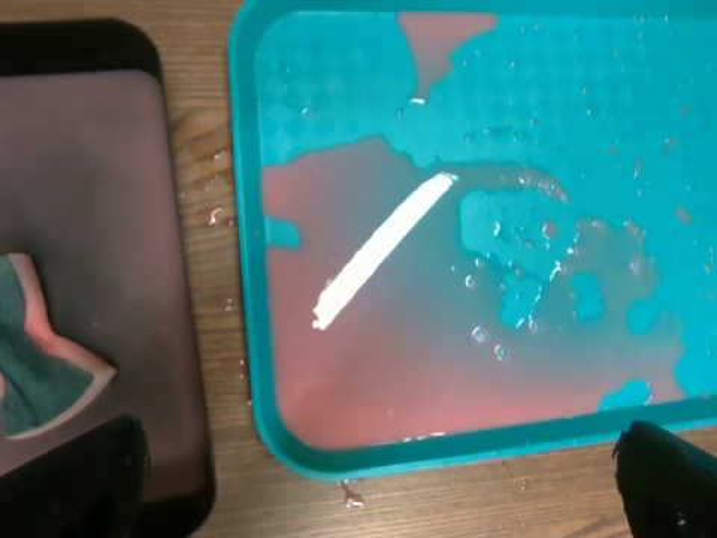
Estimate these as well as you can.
### Would you say the spot at 211,174 lies more than 0.4 m from where the camera is? Answer yes or no.
No

### how much deeper in the frame is the spot at 714,100 than the spot at 109,263
Roughly is fine. Use a full sentence.
The depth gap between the spot at 109,263 and the farther spot at 714,100 is 0.05 m.

### Depth estimate for the spot at 314,474, please. Roughly is fine. Use a full sentence.
The camera sees the spot at 314,474 at a depth of 0.28 m.

